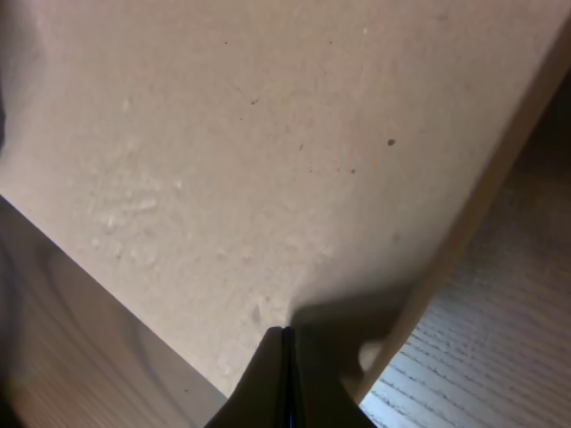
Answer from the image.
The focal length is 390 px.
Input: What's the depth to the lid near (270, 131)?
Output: Around 9.8 centimeters.
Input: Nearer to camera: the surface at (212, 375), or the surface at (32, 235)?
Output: Closer: the surface at (212, 375)
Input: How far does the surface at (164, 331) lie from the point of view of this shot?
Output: 11.2 centimeters, roughly.
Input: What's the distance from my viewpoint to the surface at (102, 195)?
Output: I'd estimate 12.7 centimeters.
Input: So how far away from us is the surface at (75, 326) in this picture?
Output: 30.2 centimeters, roughly.
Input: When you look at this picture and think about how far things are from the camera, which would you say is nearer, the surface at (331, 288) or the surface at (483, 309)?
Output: The nearer one is the surface at (331, 288).
